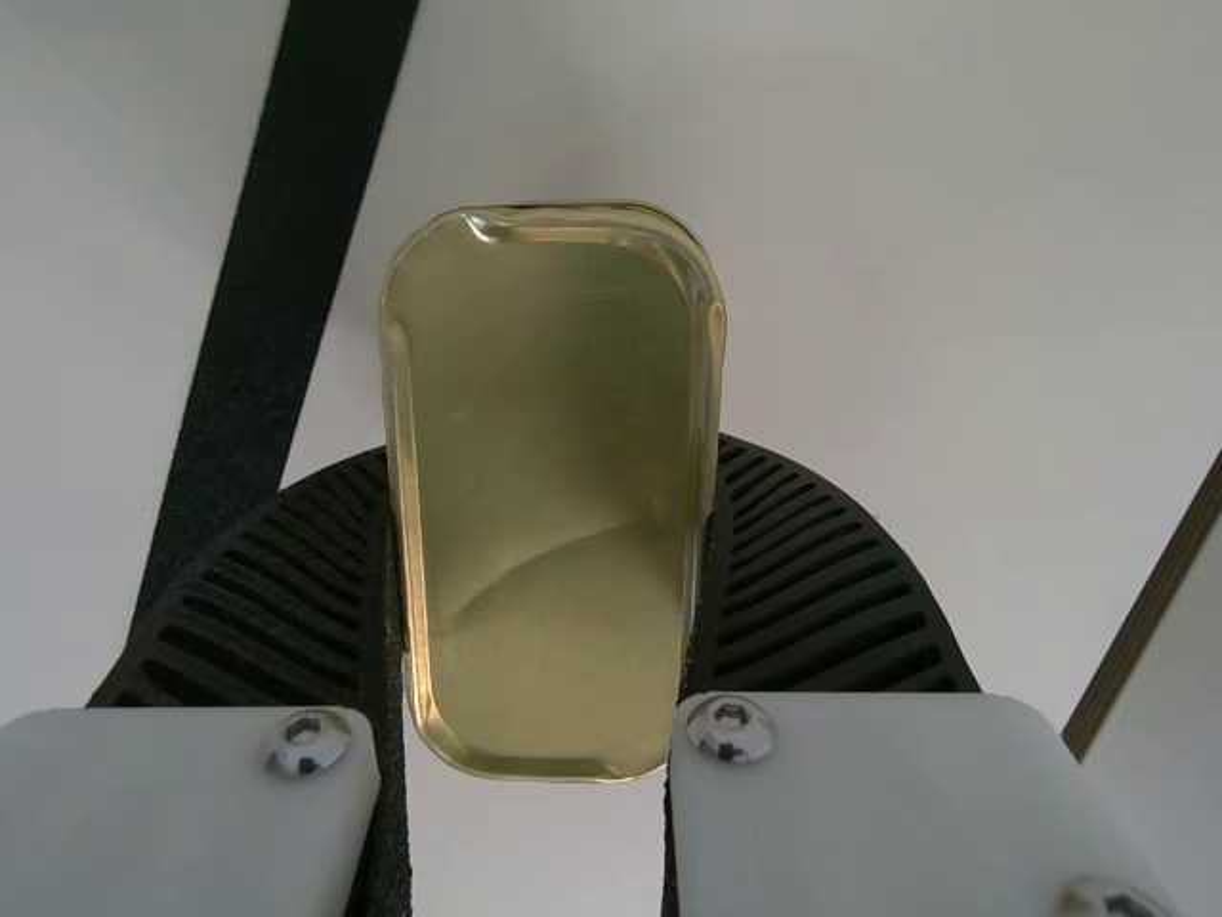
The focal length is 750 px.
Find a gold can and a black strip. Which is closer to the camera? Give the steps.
Gold can: pixel (554, 333), depth ≈ 10.0 cm
Black strip: pixel (340, 48), depth ≈ 16.2 cm
Compare the depths: 10.0 < 16.2
Closer to the camera: gold can
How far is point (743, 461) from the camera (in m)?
0.11
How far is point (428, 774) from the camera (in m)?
0.22
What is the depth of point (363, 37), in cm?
16.2
